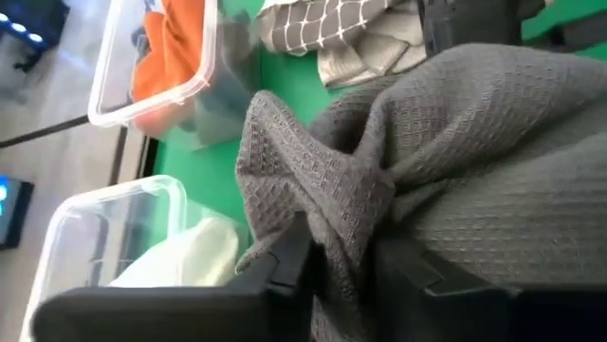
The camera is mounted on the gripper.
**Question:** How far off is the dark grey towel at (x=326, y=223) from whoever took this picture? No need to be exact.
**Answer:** 8 cm

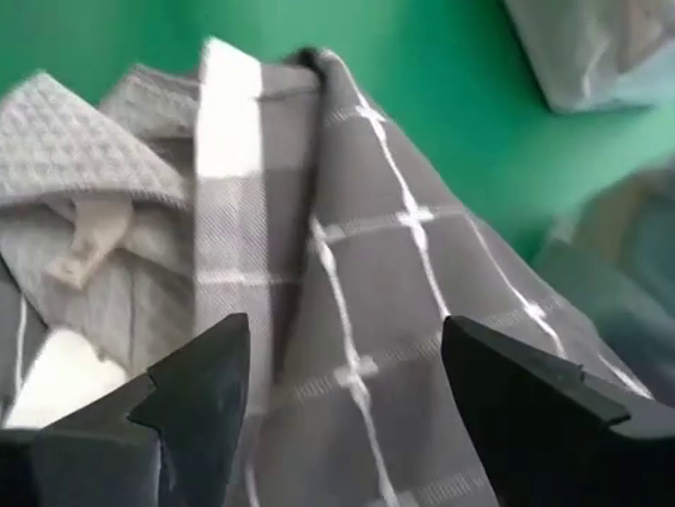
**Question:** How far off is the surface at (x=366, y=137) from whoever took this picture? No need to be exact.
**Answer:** 14 cm

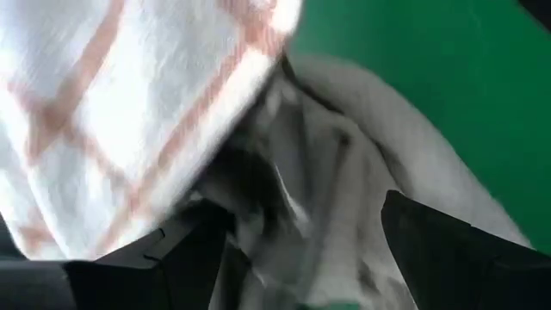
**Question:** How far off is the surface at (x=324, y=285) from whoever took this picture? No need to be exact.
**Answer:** 16 cm

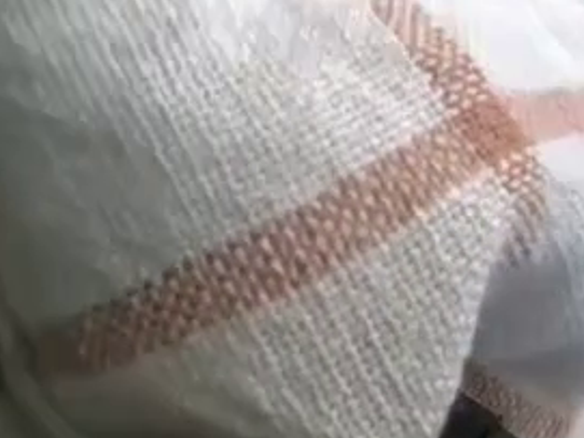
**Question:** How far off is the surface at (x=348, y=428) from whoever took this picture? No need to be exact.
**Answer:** 7 cm

